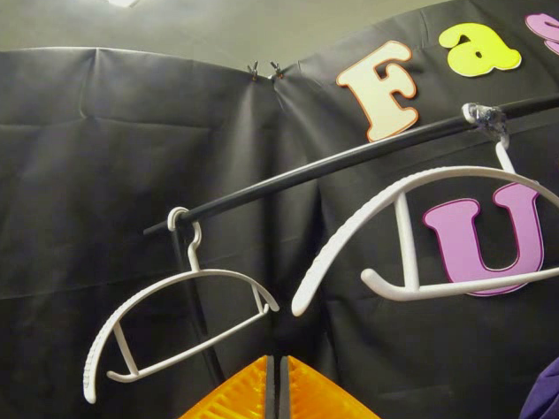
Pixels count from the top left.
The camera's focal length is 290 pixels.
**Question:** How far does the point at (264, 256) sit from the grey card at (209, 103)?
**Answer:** grey card not found

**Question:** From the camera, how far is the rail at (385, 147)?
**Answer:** roughly 237 mm

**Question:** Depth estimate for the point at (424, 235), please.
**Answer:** roughly 648 mm

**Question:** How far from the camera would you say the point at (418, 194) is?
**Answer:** roughly 656 mm

